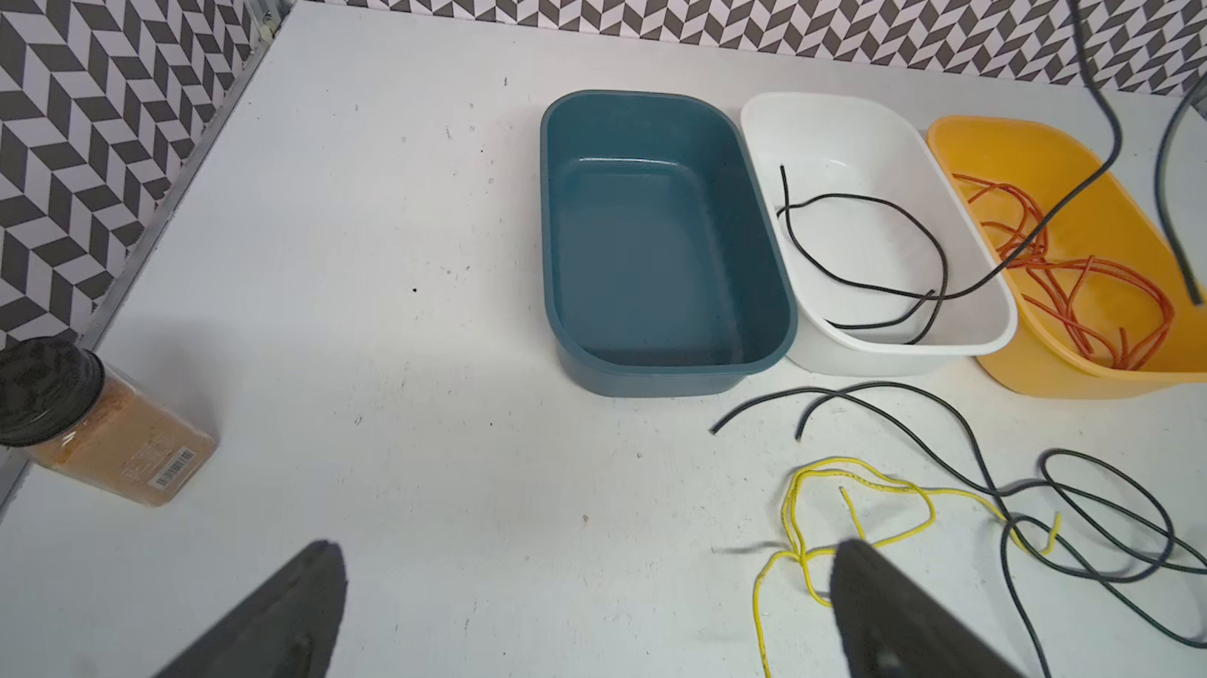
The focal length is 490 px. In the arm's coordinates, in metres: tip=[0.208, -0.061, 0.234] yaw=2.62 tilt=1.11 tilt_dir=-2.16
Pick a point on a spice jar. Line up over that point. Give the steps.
Spice jar: pixel (49, 401)
Spot straight below the gripper: (512, 639)
Offset right in the picture ≈ -0.208 m
Offset up in the picture ≈ 0.075 m
Picture right, in the arm's axes = (cos(yaw), sin(yaw)) = (cos(2.62), sin(2.62)) = (-0.867, 0.498)
Picture up, in the arm's axes = (-sin(yaw), cos(yaw)) = (-0.498, -0.867)
Move = offset right * picture right + offset up * picture up = -0.208 * (-0.867, 0.498) + 0.075 * (-0.498, -0.867) = (0.143, -0.169) m
Goal = tip + move = (0.208, -0.061) + (0.143, -0.169) = (0.351, -0.230) m
Distance to move = sqrt(0.143^2 + (-0.169)^2) = 0.221 m
Lined up to begin with (within 0.02 m)? 0.221 >= 0.02, so no
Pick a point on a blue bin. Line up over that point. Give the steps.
Blue bin: pixel (671, 311)
Spot straight below the gripper: (512, 639)
Offset right in the picture ≈ 0.112 m
Offset up in the picture ≈ 0.197 m
Picture right, in the arm's axes = (cos(yaw), sin(yaw)) = (cos(2.62), sin(2.62)) = (-0.867, 0.498)
Picture up, in the arm's axes = (-sin(yaw), cos(yaw)) = (-0.498, -0.867)
Move = offset right * picture right + offset up * picture up = 0.112 * (-0.867, 0.498) + 0.197 * (-0.498, -0.867) = (-0.195, -0.115) m
Goal = tip + move = (0.208, -0.061) + (-0.195, -0.115) = (0.013, -0.176) m
Distance to move = sqrt((-0.195)^2 + (-0.115)^2) = 0.226 m
Lined up to begin with (within 0.02 m)? 0.226 >= 0.02, so no
